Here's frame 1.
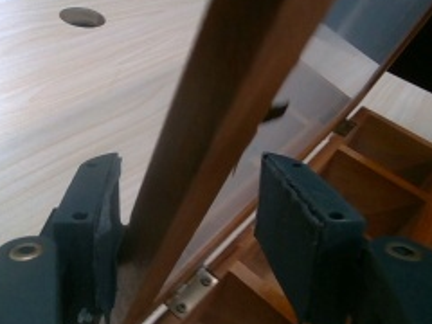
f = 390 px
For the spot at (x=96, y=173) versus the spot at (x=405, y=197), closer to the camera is the spot at (x=96, y=173).
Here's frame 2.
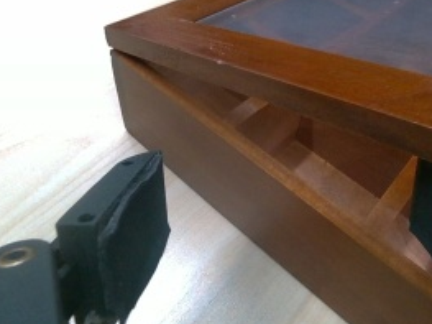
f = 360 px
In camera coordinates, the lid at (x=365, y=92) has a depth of eight centimetres.
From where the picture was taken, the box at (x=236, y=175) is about fourteen centimetres away.
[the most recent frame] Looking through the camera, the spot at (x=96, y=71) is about twenty-three centimetres away.
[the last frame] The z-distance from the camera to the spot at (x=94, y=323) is seven centimetres.
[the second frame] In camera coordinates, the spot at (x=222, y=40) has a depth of twelve centimetres.
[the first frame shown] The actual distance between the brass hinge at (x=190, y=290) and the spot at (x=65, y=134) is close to sixteen centimetres.
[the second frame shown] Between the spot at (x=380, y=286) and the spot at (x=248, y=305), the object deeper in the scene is the spot at (x=248, y=305).
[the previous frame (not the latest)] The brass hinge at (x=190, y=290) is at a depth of sixteen centimetres.
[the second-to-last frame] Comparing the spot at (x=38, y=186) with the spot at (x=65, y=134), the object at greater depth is the spot at (x=65, y=134).
